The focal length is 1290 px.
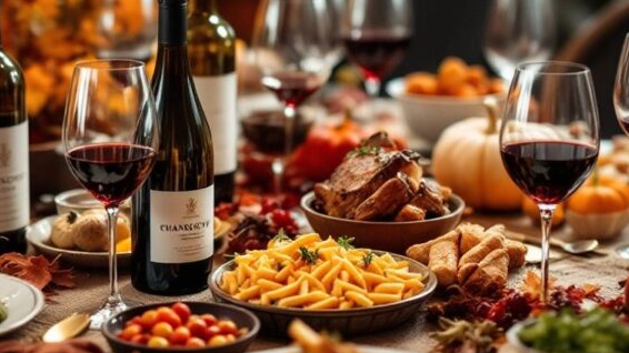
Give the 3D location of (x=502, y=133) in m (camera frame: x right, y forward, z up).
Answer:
(0.20, 1.41, 0.05)

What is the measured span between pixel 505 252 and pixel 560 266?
0.13 m

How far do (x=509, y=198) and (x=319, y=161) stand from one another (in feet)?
0.99

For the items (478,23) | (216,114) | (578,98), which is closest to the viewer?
(578,98)

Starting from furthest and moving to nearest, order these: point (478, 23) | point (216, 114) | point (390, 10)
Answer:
point (478, 23) > point (390, 10) > point (216, 114)

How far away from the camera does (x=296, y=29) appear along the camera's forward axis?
2001 millimetres

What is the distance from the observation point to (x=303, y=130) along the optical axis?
2041mm

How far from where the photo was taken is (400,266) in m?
1.46

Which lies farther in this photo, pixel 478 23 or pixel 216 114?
pixel 478 23

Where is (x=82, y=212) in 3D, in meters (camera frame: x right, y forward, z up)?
(-0.30, 1.69, -0.05)

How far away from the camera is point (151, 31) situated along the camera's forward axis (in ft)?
7.12

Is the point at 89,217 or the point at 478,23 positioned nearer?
the point at 89,217

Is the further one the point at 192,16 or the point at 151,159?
the point at 192,16

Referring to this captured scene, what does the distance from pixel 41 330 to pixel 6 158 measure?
0.26 meters

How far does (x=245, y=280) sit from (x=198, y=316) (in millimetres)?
115

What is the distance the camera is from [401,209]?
163cm

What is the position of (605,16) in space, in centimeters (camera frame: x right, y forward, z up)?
(60, 270, 33)

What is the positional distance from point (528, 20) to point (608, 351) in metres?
1.34

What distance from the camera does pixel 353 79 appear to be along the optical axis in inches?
106

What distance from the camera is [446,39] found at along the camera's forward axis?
10.8 ft

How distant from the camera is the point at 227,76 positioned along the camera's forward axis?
1.80m

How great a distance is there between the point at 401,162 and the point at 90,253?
405mm

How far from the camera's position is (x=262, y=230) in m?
1.64
